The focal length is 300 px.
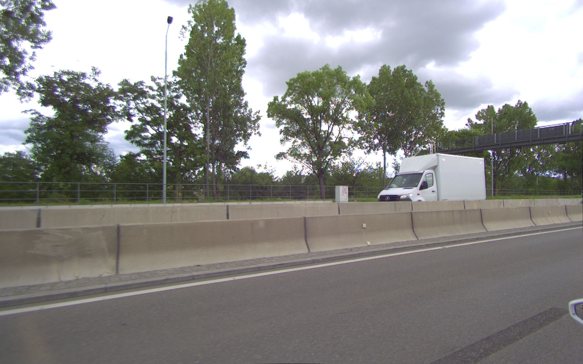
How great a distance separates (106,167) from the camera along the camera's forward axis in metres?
25.9

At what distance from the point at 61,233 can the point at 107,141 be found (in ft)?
89.6

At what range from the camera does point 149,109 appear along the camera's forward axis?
2331cm

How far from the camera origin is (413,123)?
38148 mm

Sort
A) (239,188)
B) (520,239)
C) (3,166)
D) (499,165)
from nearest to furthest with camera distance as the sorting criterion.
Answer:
(520,239) → (3,166) → (239,188) → (499,165)

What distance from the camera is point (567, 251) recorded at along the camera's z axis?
23.0 feet

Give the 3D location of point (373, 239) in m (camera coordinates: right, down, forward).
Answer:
(1.93, 1.30, 7.31)

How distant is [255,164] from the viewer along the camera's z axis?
105ft

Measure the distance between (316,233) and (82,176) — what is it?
21861 mm

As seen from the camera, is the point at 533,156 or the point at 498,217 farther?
the point at 533,156

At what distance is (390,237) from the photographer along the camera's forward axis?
7.64m

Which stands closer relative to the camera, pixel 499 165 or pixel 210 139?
pixel 210 139

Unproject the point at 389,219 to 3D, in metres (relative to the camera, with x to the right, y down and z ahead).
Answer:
(2.52, 0.88, 7.86)

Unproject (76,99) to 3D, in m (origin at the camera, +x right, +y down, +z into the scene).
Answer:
(-15.94, -5.99, 21.93)

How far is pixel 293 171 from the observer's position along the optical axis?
39422 mm

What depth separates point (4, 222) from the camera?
16.6 feet

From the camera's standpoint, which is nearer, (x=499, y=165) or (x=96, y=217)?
(x=96, y=217)

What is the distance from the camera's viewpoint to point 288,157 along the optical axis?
127 feet

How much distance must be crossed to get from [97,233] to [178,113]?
69.7 feet

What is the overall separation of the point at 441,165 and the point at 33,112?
2595 centimetres

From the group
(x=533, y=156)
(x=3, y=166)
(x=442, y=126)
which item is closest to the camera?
(x=3, y=166)

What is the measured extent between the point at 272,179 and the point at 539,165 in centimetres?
6796

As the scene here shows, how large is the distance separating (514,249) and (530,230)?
164 inches
